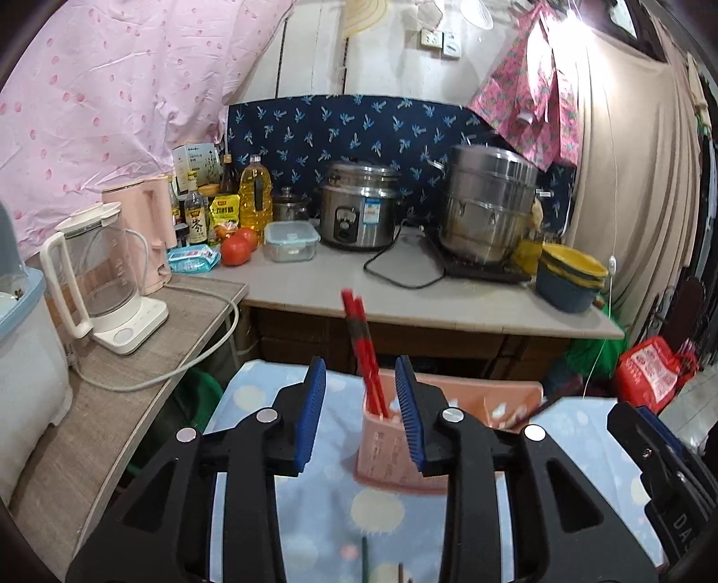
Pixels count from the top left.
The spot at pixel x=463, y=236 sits 72.4 cm from the camera.
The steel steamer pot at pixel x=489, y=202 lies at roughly 64.3 cm from the camera.
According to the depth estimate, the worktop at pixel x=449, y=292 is 67.5 cm from the camera.
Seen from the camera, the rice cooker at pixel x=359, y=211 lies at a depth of 76.6 cm.
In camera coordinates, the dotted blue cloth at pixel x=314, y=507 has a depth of 24.4 cm.
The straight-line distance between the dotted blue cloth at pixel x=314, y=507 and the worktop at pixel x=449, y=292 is 57.0 cm.
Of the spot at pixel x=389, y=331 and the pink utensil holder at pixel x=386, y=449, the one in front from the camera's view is the pink utensil holder at pixel x=386, y=449.
